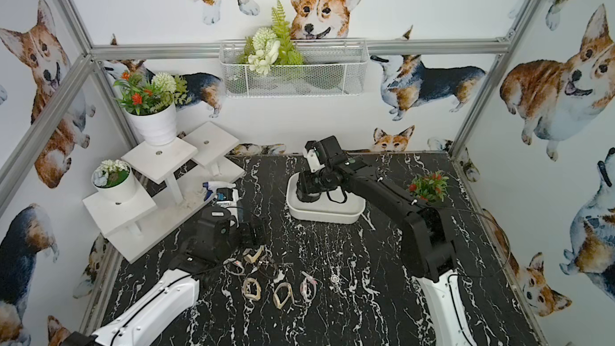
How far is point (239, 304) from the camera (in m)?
0.890
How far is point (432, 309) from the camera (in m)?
0.657
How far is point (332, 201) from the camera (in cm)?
88.7
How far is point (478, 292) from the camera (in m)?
0.906
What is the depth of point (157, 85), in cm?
87.9
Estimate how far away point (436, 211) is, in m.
0.610
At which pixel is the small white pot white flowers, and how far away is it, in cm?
(114, 180), 85.9 cm
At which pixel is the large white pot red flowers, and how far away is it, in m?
(150, 105), 0.861 m
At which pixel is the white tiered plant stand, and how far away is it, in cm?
(177, 173), 119.2 cm
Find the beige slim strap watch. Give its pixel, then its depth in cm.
(280, 304), 85.9 cm
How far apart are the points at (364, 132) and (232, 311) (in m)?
0.766
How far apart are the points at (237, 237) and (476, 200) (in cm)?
89.1
